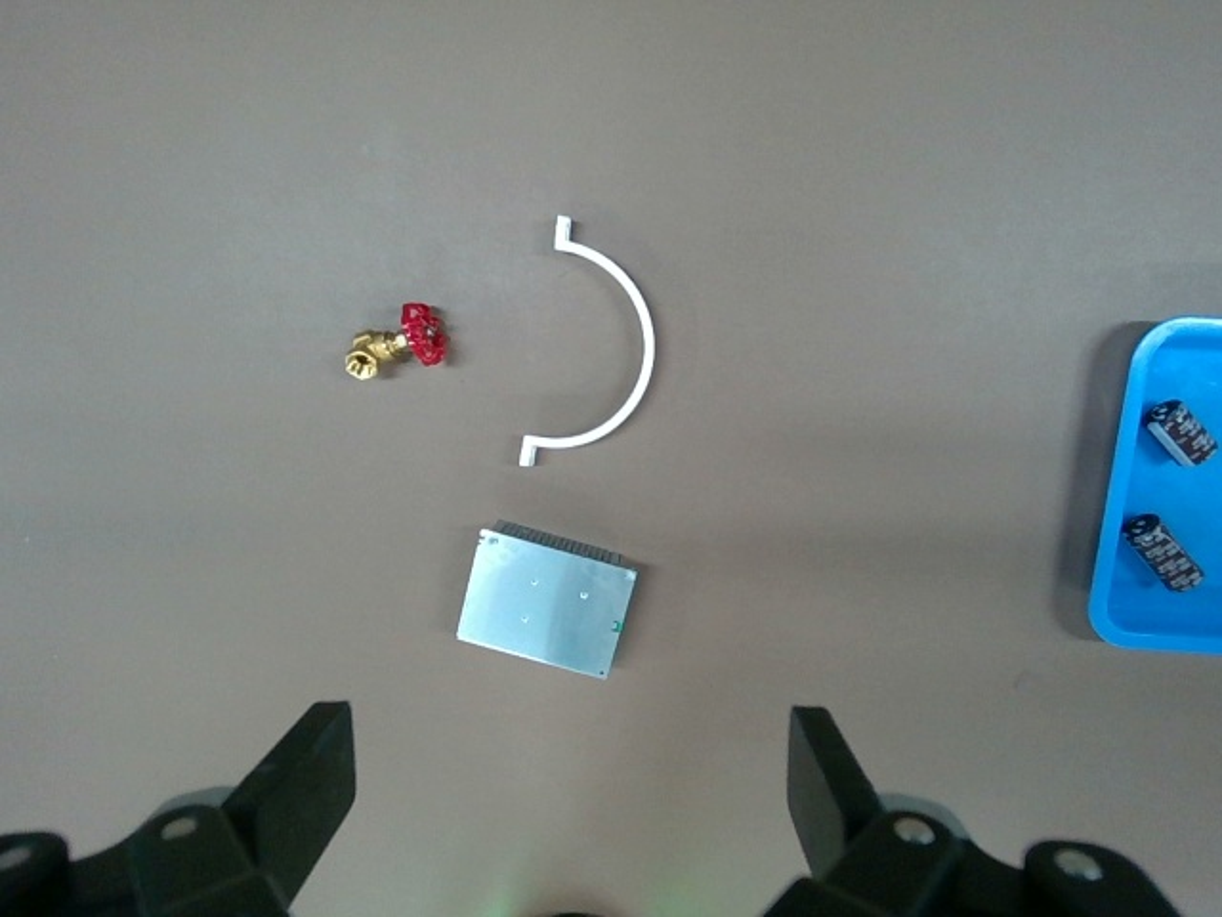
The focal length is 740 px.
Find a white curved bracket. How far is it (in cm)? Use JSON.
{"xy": [531, 444], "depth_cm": 59.3}
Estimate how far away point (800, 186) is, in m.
0.571
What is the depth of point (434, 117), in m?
0.575
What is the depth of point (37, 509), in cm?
64.9
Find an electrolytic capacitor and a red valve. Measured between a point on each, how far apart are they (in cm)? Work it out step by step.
Electrolytic capacitor: pixel (1148, 533), depth ≈ 57.8 cm
Red valve: pixel (422, 325), depth ≈ 56.8 cm
Offset in the image plane ≈ 59.0 cm
Depth offset = 57.8 - 56.8 = 1.0 cm
Distance = √(offset in the image plane² + depth offset²) = √(59.0² + 1.0²) = 59.0 cm
